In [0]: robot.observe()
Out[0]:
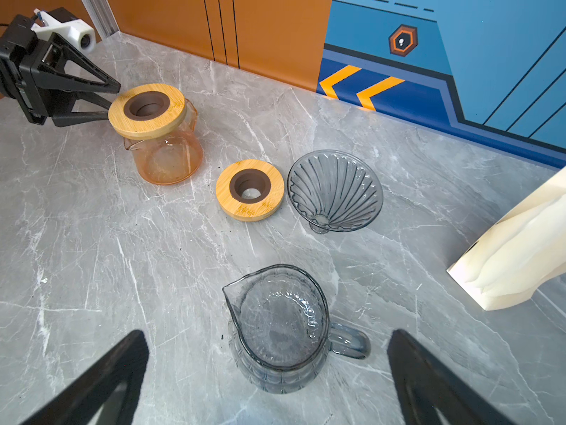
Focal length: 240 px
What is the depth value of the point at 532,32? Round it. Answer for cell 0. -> 35 cm.
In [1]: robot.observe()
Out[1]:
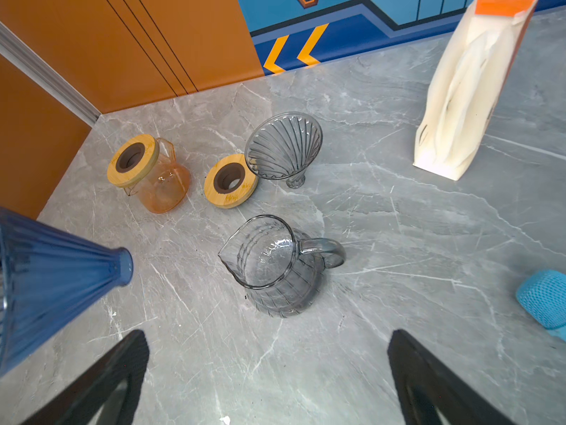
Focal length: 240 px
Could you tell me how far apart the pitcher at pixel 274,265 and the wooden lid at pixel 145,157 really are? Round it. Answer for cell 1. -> 27 cm.
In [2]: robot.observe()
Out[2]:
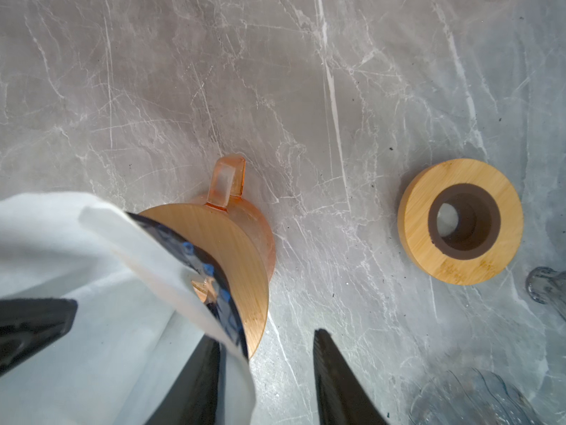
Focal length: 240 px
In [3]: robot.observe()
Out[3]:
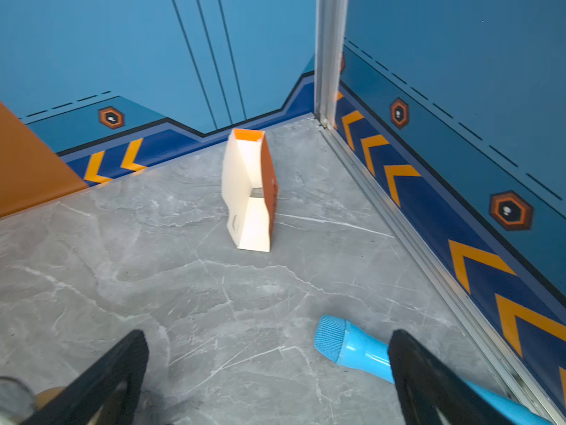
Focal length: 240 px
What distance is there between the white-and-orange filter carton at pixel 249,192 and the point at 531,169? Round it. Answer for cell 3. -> 37 cm.
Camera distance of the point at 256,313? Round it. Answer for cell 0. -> 28 cm.
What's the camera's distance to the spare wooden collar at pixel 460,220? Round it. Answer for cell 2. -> 23 cm.
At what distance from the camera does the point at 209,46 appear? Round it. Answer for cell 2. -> 22 cm.
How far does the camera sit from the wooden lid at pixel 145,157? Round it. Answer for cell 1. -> 38 cm.
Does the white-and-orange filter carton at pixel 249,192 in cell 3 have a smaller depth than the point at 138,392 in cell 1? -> No.
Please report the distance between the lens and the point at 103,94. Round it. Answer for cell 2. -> 22 cm.
